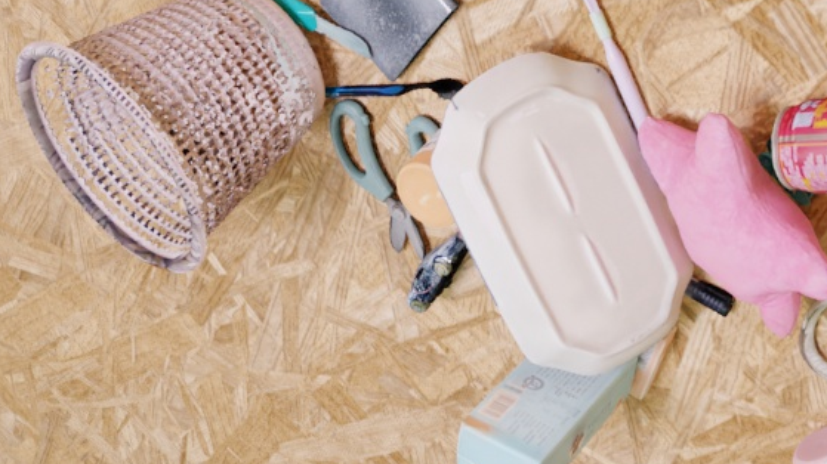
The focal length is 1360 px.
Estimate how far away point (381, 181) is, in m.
1.230
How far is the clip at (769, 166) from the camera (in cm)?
99.8
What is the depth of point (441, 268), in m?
1.228
